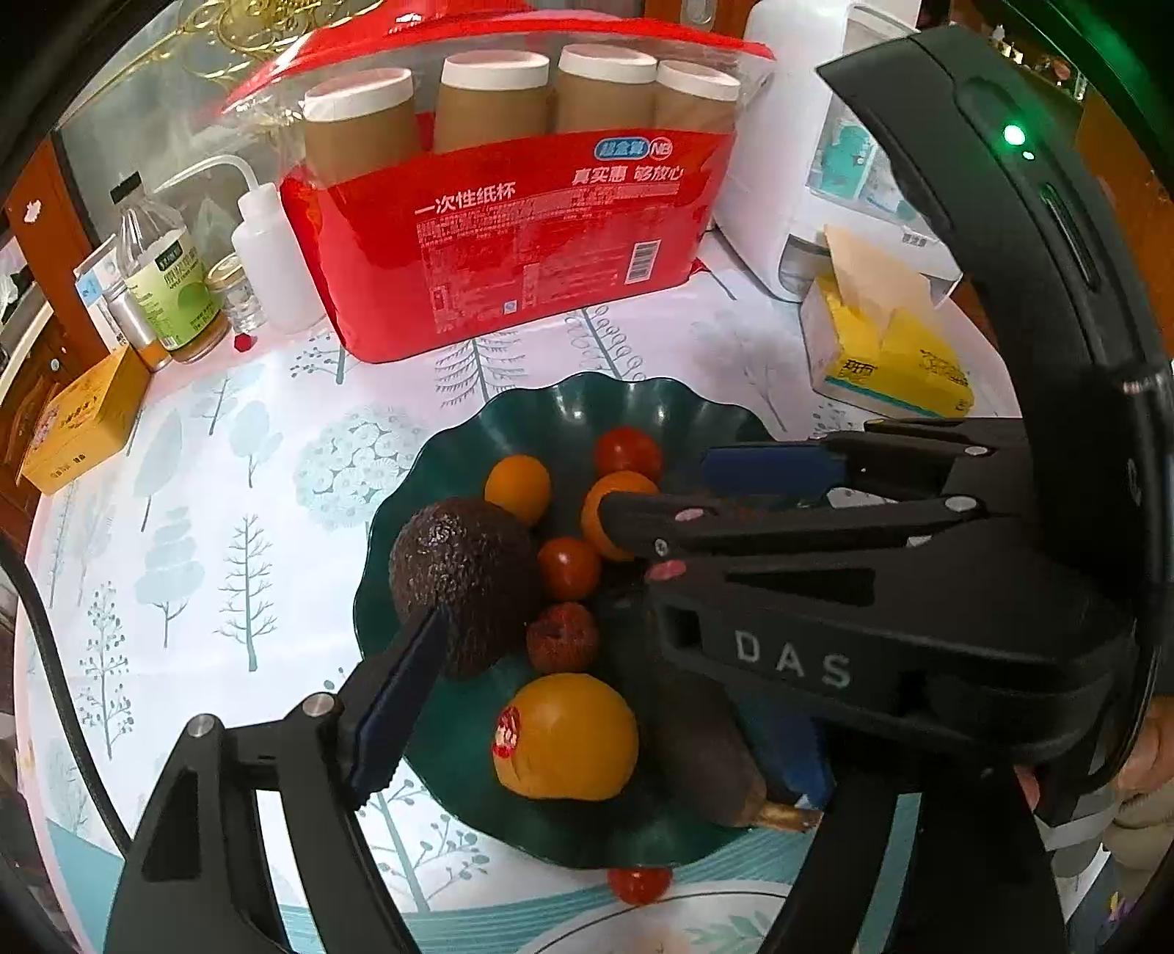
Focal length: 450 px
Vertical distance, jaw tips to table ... 7.7 centimeters.
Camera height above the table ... 20.8 centimeters.
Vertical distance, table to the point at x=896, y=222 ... 11.5 centimeters.
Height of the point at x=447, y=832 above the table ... 0.0 centimeters.
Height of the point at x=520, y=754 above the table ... 4.8 centimeters.
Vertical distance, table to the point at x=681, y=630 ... 13.0 centimeters.
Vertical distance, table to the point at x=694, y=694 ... 3.6 centimeters.
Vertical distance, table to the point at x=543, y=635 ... 3.2 centimeters.
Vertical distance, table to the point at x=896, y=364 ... 4.8 centimeters.
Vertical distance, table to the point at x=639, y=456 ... 3.0 centimeters.
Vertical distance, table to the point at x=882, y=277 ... 8.4 centimeters.
